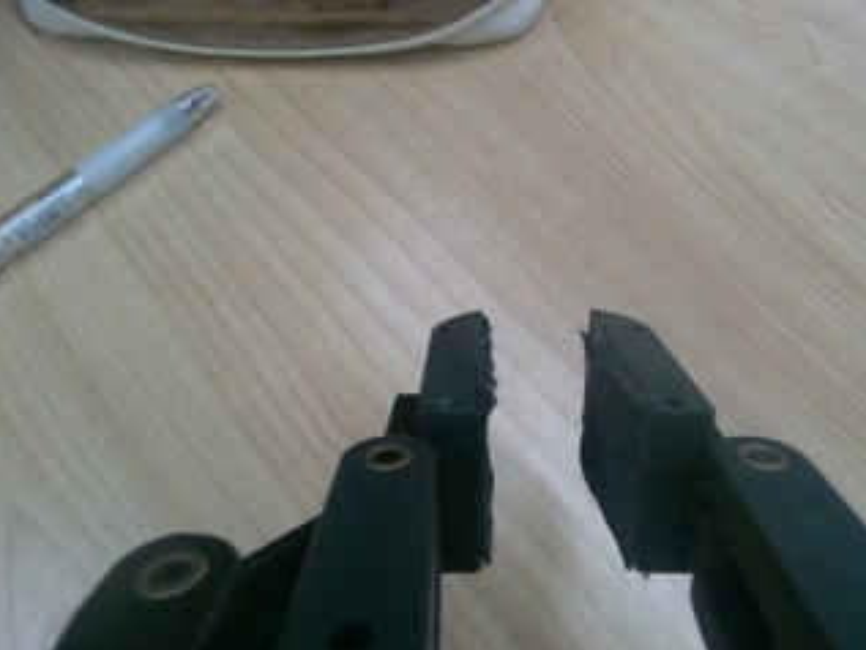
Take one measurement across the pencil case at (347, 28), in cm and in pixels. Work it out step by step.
Actual span ≈ 17.8 cm
Edges: (42, 28), (525, 28)
Apparent span = 525 − 42 = 483 px
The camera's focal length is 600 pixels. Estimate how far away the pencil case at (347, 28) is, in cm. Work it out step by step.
Distance = focal length × actual span ÷ apparent span = 600 × 17.8 ÷ 483 = 22.1 cm
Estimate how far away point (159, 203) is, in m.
0.191
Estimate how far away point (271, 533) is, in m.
0.143
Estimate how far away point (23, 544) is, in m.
0.143
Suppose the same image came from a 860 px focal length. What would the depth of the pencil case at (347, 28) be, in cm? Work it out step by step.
Distance = focal length × actual span ÷ apparent span = 860 × 17.8 ÷ 483 = 31.7 cm
